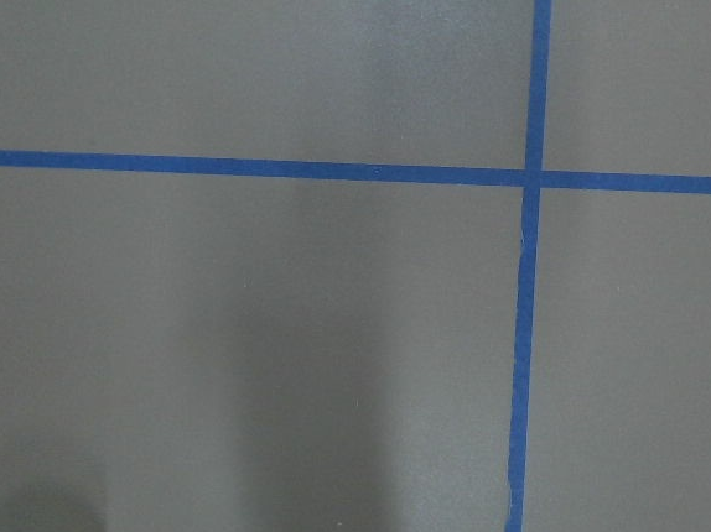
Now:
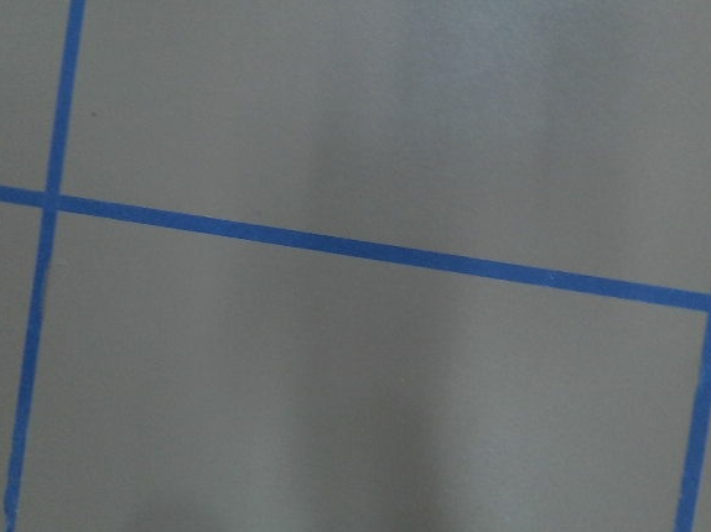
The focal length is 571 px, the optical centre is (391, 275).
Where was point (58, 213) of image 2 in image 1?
out of view
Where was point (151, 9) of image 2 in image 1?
out of view
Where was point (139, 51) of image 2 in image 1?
out of view
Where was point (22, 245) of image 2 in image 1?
out of view
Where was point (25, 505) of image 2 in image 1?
out of view
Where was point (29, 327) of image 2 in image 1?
out of view
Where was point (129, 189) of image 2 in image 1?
out of view
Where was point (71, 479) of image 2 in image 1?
out of view
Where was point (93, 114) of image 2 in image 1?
out of view
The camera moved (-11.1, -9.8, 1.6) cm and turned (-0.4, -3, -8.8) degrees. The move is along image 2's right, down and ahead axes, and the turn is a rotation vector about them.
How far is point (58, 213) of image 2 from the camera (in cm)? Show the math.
Match in image 1: out of view, so can't triangulate
Depth: about 36.4 cm
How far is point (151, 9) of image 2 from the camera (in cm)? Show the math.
Match in image 1: out of view, so can't triangulate
Depth: about 35.5 cm
